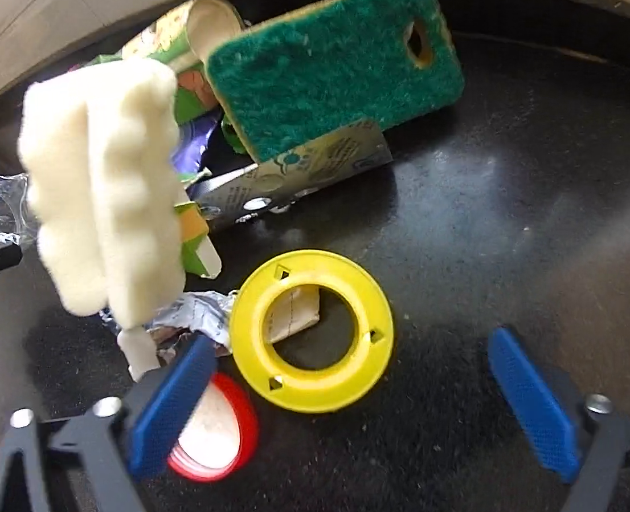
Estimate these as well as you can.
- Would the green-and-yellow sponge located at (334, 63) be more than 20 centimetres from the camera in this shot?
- Nope
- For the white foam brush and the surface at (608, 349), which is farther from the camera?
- The surface at (608, 349)
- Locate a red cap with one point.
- (214, 434)
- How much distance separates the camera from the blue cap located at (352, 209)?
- This image doesn't seem to have a blue cap in it.
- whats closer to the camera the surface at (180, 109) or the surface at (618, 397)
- The surface at (618, 397)
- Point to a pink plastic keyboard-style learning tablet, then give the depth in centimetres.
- The camera can't see the pink plastic keyboard-style learning tablet from here.
